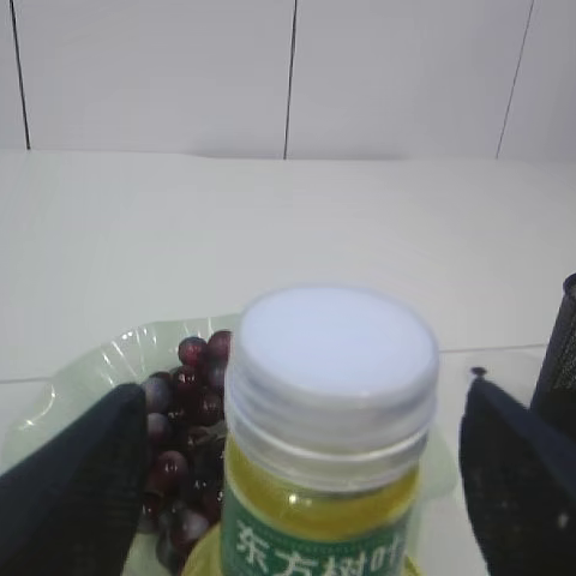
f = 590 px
Quick one: fingertip distance to the bottle near (331,372)?
Looks like 2.7 cm.

Camera-to-grape near (192,348) range?
About 34.0 cm.

The gripper needs to line up with the grape near (192,348); what side-to-side move does that take?
6.1 cm to the left.

